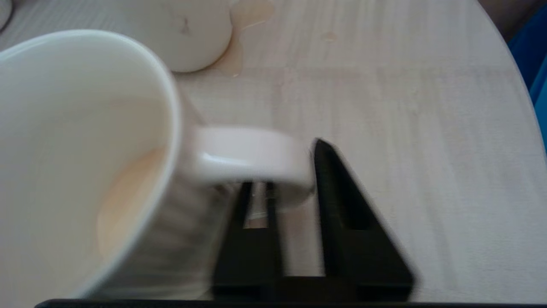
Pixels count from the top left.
From where the picture was taken, the surface at x=302, y=219 is about 15 centimetres away.
The surface at x=456, y=206 sits 14 centimetres from the camera.
Seen from the camera, the surface at x=468, y=140 lies at a depth of 15 centimetres.
